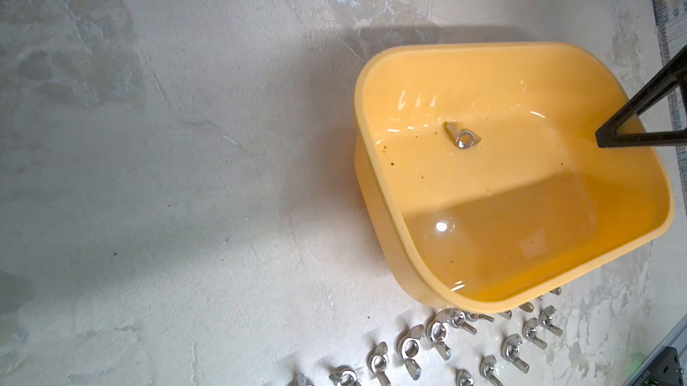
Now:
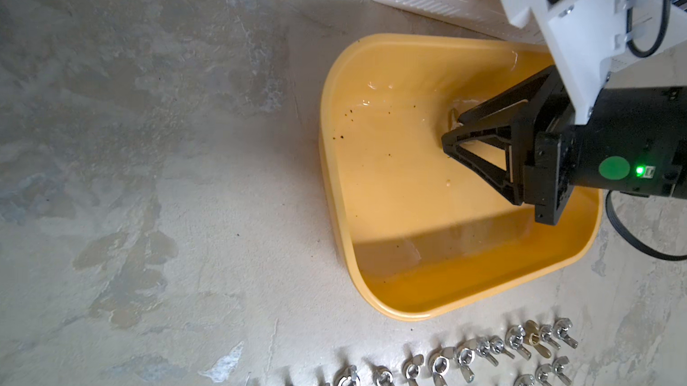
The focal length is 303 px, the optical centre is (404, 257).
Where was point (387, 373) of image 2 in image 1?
[349, 373]
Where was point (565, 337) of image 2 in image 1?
hidden
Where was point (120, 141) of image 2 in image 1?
out of view
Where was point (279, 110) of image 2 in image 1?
[136, 93]
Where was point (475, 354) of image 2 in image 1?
[449, 327]
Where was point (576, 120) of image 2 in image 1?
moved
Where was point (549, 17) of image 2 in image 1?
moved
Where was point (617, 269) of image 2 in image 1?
hidden
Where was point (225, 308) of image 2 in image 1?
[120, 346]
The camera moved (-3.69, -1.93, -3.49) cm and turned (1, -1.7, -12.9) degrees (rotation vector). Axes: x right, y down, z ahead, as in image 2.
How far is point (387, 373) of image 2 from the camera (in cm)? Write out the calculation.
In image 1: (349, 373)
Lens distortion: small, but non-square pixels can throw off triangulation
Depth ≈ 25.9 cm
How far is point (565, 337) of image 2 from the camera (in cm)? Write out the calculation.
In image 1: hidden, so can't triangulate
Depth ≈ 36.0 cm
